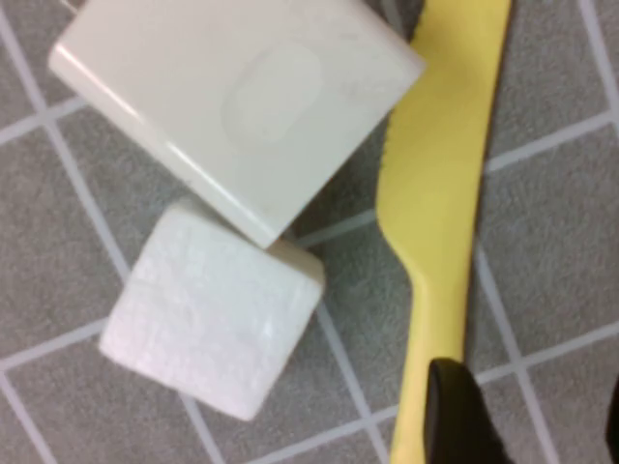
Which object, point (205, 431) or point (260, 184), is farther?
point (205, 431)

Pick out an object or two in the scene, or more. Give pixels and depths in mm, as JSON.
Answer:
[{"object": "knife", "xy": [440, 221], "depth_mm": 127}]

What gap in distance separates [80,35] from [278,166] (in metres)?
0.039

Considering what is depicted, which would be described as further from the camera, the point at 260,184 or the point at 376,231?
the point at 376,231

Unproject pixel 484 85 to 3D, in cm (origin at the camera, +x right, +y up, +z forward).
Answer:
(3.7, 3.3, 12.4)

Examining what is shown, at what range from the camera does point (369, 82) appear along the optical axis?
0.328ft

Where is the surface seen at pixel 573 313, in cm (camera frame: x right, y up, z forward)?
(6.2, -1.6, 13.9)

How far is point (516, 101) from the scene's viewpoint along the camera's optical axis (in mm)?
128

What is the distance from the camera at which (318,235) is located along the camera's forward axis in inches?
5.30

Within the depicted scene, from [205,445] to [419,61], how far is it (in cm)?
10.4

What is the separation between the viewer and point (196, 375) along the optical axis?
113 millimetres

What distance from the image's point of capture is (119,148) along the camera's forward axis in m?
0.129

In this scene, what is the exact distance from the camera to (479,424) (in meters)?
0.088

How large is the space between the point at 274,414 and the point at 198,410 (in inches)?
0.73

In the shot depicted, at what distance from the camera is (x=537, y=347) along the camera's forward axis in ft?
0.462

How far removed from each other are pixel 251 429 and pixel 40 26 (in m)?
0.103

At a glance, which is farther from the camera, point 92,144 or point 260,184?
point 92,144

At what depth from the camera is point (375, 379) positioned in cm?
14.3
